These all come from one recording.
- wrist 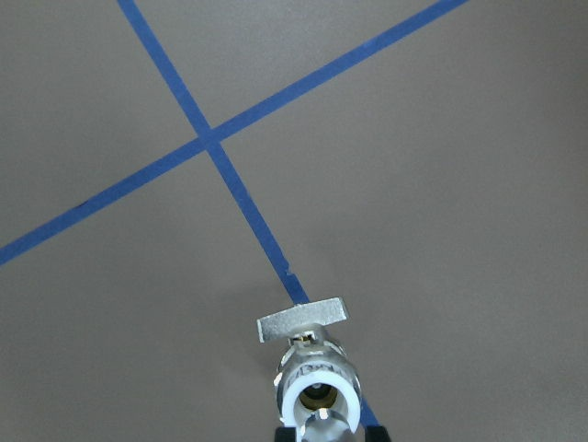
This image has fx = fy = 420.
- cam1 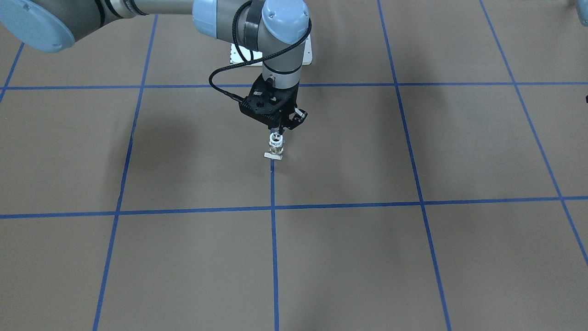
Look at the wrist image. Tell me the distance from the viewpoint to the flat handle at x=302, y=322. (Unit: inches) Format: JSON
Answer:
{"result_in": 9.0}
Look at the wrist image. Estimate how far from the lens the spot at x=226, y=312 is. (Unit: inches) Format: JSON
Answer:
{"result_in": 10.9}
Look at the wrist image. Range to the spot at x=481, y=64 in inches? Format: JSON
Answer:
{"result_in": 11.3}
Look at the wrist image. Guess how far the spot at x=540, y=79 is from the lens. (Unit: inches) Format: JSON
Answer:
{"result_in": 11.3}
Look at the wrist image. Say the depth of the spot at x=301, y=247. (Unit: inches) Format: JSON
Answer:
{"result_in": 11.0}
